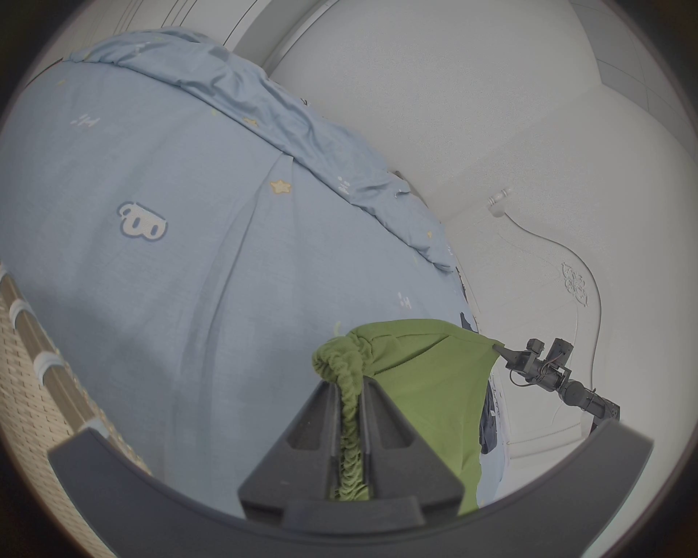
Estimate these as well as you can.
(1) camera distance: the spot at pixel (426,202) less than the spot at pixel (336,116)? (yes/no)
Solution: no
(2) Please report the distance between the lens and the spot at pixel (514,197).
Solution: Approximately 0.884 m.
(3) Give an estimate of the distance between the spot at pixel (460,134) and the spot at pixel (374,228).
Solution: roughly 1.422 m
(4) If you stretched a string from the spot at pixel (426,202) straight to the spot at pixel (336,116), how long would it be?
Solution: About 1.012 m apart.
